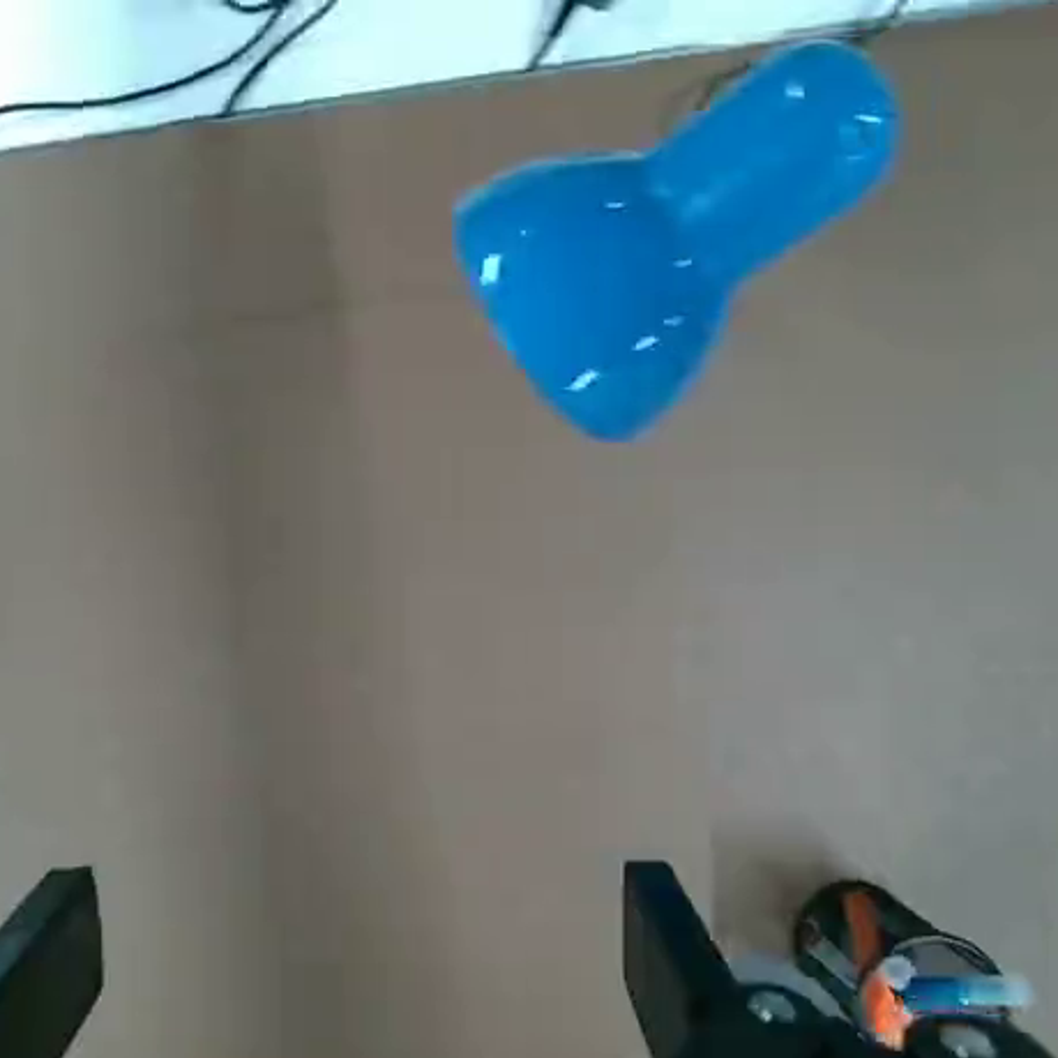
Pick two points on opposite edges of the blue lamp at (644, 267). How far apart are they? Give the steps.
Real span ≈ 13.0 cm
Edges: (503, 338), (893, 143)
Span in pixels = √((893 − 503)² + (338 − 143)²) = 436 px
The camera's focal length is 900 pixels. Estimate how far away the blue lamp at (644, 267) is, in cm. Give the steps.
Depth = focal length × real span ÷ span in pixels = 900 × 13.0 ÷ 436 = 26.8 cm
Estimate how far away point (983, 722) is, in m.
0.60
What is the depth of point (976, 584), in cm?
59.9
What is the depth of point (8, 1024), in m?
0.11
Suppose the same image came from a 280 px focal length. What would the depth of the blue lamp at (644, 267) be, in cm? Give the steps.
Depth = focal length × real span ÷ span in pixels = 280 × 13.0 ÷ 436 = 8.3 cm
